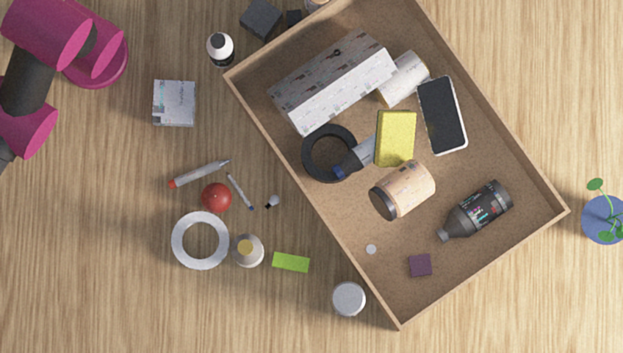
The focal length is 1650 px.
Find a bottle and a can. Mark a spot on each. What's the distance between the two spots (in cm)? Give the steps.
Bottle: pixel (247, 250), depth ≈ 311.5 cm
Can: pixel (402, 79), depth ≈ 323.1 cm
Gap in the image plane ≈ 44.6 cm
Depth gap = 323.1 − 311.5 = 11.6 cm
Total distance = √(gap in the image plane² + depth gap²) = √(44.6² + 11.6²) = 46.1 cm
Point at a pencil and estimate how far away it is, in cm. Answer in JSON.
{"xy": [239, 191], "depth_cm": 327.5}
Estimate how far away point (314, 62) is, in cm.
325.6
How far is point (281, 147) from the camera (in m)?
3.290
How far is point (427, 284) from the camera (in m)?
3.258
